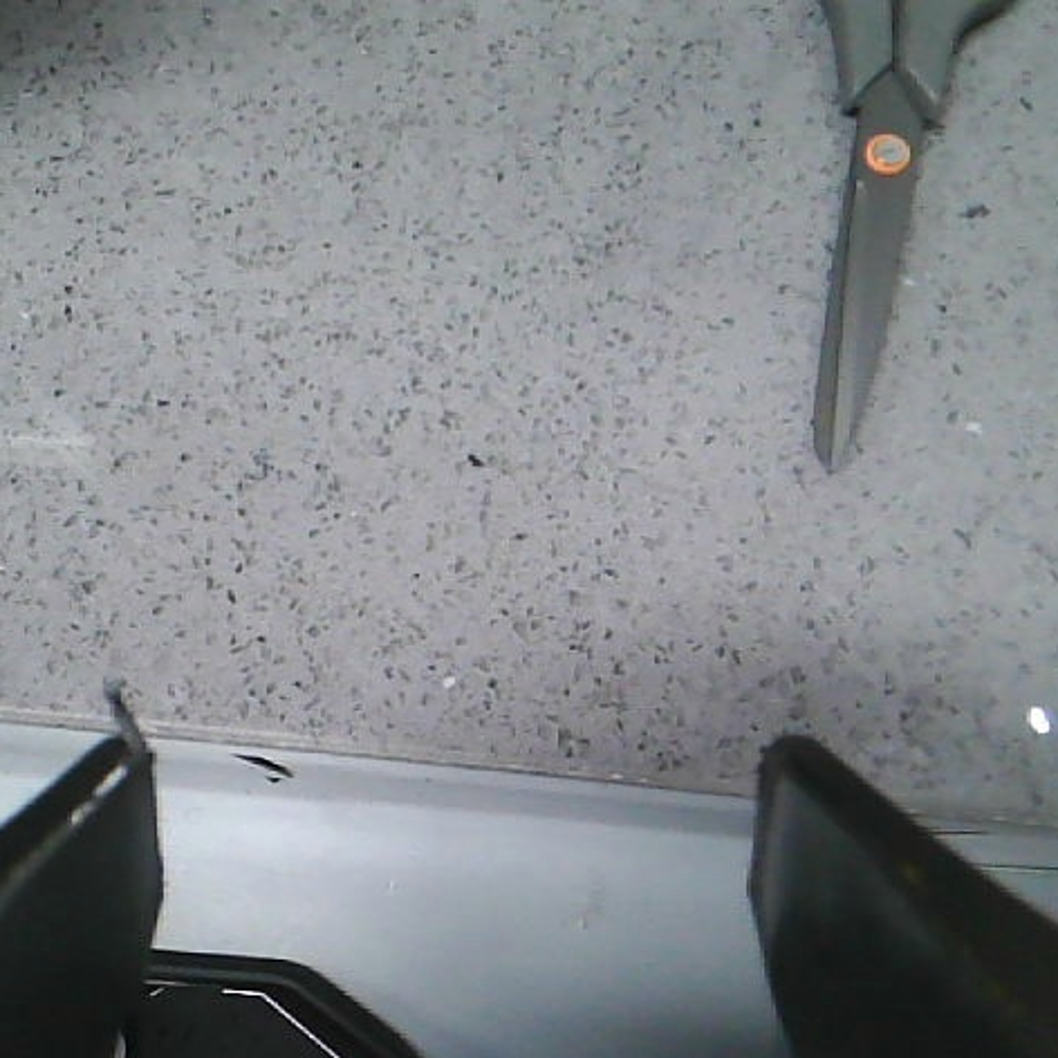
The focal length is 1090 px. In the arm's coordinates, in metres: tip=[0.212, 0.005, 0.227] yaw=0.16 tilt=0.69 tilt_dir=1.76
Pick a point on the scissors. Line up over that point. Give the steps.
Scissors: pixel (897, 45)
Going straight down, the gripper lands at: (487, 847)
Gap right in the picture ~ 0.110 m
Gap up in the picture ~ 0.190 m
Picture right, in the arm's axes = (cos(yaw), sin(yaw)) = (cos(0.16), sin(0.16)) = (0.987, 0.159)
Picture up, in the arm's axes = (-sin(yaw), cos(yaw)) = (-0.159, 0.987)
Move = gap right * picture right + gap up * picture up = 0.110 * (0.987, 0.159) + 0.190 * (-0.159, 0.987) = (0.078, 0.205) m
Target = tip + move = (0.212, 0.005) + (0.078, 0.205) = (0.290, 0.210) m
Length of the move = sqrt(0.078**2 + 0.205**2) = 0.219 m
Lined up before moving (within 0.02 m)? 0.219 >= 0.02, so no
